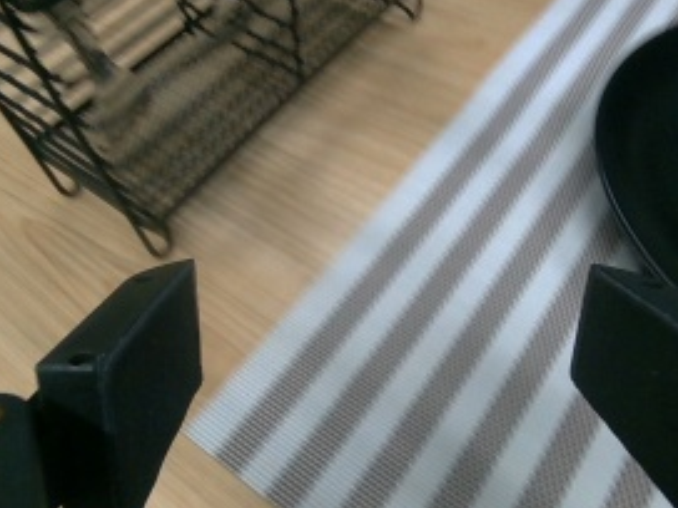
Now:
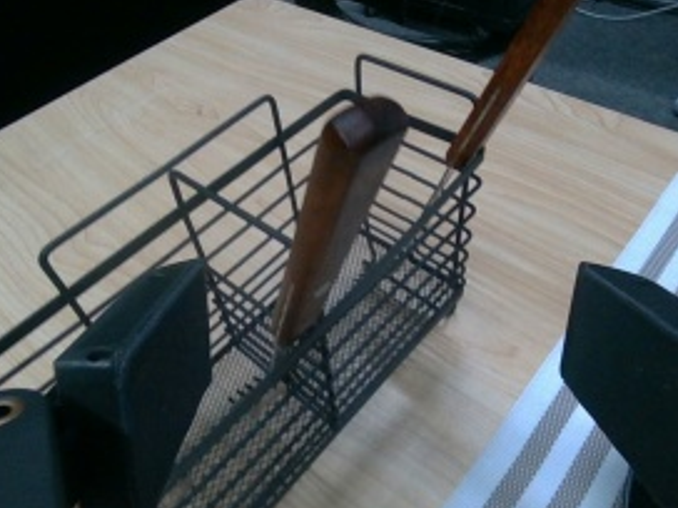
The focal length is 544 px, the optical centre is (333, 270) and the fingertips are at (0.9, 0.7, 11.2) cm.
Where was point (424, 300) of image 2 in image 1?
out of view
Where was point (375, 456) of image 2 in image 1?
[341, 132]
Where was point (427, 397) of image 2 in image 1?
[393, 82]
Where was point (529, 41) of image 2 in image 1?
out of view
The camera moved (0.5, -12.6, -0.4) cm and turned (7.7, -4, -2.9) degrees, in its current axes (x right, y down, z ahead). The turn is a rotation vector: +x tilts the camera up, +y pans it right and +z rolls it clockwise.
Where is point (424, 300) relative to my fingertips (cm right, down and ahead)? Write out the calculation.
Match in image 1: out of view, so can't triangulate
Estimated depth ≈ 32.4 cm
Right of the camera = (x − centre x) × depth / focal length = (424 − 333) × 32.4 / 544 = 5.4 cm
Down from the camera = (y − centre y) × depth / focal length = (300 − 270) × 32.4 / 544 = 1.8 cm
Offset = (right, down, depth) − fingertips = (5.4, 1.8, 32.4) − (0.9, 0.7, 11.2) = (4.5, 1.1, 21.2) cm
Is that point where the fingertips would close? no
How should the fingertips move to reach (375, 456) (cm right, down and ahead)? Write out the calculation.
Match in image 1: (341, 132)
Lens distortion: small
Without the rotation = (341, 132) rotated by (-7.7, 4, 2.9) degrees = (383, 209)
Disparity in y = 209 − 456 = -247 px
Pixels from centre = 209 − 270 = -61 px
Depth = (focal length × move down − pixels from centre × move ahead) / disparity = (544 × (-12.6) − (-61) × (-0.4)) / (-247) = (-6854.4 − 24.4) / (-247) = -6878.8 / (-247) = 27.8 cm
Right of the camera = (x − centre x) × depth / focal length = (375 − 333) × 27.8 / 544 = 2.1 cm
Down from the camera = (y − centre y) × depth / focal length = (456 − 270) × 27.8 / 544 = 9.5 cm
Offset = (right, down, depth) − fingertips = (2.1, 9.5, 27.8) − (0.9, 0.7, 11.2) = (1.2, 8.8, 16.6) cm
Is that point where the fingertips would close? no
